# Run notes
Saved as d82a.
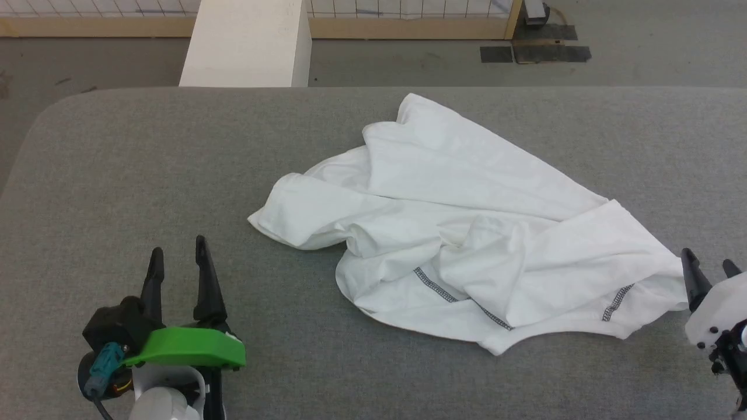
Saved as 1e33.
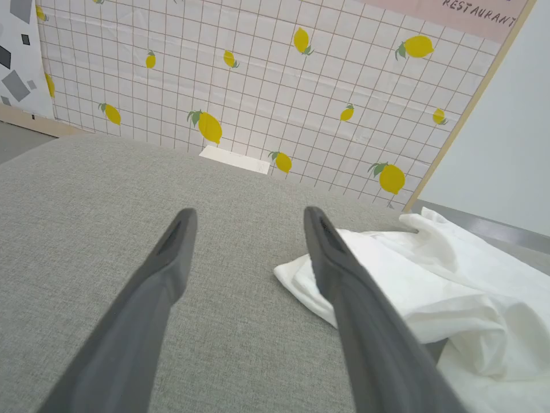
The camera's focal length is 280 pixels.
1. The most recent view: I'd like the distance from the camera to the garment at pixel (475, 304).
The picture puts the garment at pixel (475, 304) at a depth of 17.1 cm.
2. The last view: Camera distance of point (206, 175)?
The z-distance from the camera to point (206, 175) is 34.5 cm.
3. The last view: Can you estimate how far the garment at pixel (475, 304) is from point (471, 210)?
The Euclidean distance from point (471, 210) to the garment at pixel (475, 304) measures 117.7 cm.
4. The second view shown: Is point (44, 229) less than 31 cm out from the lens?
Yes.
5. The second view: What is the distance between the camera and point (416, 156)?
The range from the camera to point (416, 156) is 85.8 cm.
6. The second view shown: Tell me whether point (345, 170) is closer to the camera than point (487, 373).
No.
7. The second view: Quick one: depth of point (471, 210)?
The distance between the lens and point (471, 210) is 115.7 cm.
